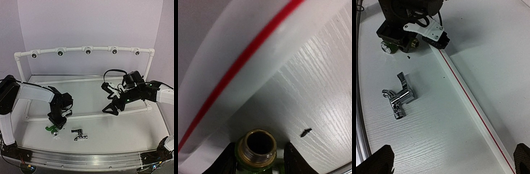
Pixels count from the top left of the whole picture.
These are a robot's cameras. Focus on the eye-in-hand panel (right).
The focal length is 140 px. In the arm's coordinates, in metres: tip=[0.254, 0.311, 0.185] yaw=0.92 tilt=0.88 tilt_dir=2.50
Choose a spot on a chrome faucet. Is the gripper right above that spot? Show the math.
Chrome faucet: pixel (398, 99)
Going straight down, the gripper lands at: (456, 145)
Error right in the picture ≈ -0.121 m
Error up in the picture ≈ 0.090 m
Picture right, in the arm's axes = (cos(yaw), sin(yaw)) = (cos(0.92), sin(0.92)) = (0.606, 0.796)
Picture up, in the arm's axes = (-sin(yaw), cos(yaw)) = (-0.796, 0.606)
Move = error right · picture right + error up · picture up = -0.121 · (0.606, 0.796) + 0.090 · (-0.796, 0.606) = (-0.145, -0.042) m
New position = tip + move = (0.254, 0.311) + (-0.145, -0.042) = (0.109, 0.269) m
Distance to move = √((-0.145)² + (-0.042)²) = 0.151 m
Lined up (within 0.02 m)? 0.151 ≥ 0.02, so no
